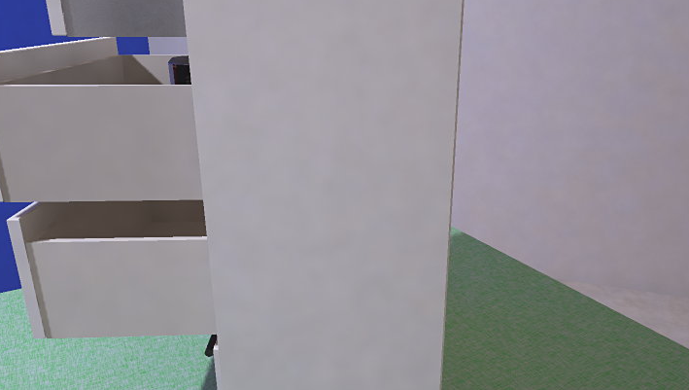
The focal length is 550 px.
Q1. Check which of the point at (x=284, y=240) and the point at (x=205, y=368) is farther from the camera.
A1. The point at (x=205, y=368)

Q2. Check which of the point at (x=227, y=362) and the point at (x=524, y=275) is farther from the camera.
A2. The point at (x=524, y=275)

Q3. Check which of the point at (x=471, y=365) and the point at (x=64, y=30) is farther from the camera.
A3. The point at (x=471, y=365)

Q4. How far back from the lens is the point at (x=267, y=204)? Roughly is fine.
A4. 52cm

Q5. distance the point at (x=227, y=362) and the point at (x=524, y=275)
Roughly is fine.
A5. 68cm

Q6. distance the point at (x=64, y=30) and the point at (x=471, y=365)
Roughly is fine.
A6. 66cm

